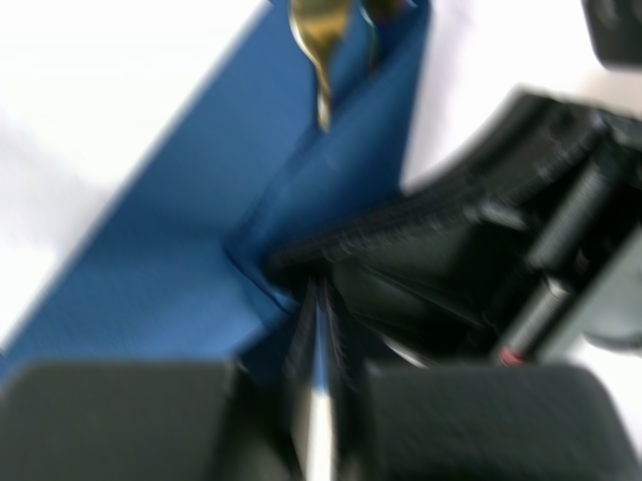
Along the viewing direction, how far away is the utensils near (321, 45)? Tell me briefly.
About 12.8 centimeters from the camera.

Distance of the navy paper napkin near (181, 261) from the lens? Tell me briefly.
Approximately 13.6 centimeters.

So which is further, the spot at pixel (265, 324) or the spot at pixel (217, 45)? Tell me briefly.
The spot at pixel (265, 324) sits farther back.

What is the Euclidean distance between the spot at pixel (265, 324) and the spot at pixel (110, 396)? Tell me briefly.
Around 14.8 centimeters.

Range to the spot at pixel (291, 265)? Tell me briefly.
About 15.0 centimeters from the camera.

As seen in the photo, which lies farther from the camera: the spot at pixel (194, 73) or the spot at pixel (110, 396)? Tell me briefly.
The farther one is the spot at pixel (194, 73).

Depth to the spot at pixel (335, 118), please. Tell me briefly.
I'd estimate 14.2 centimeters.

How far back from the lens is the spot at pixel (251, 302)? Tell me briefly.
16.7 centimeters or so.

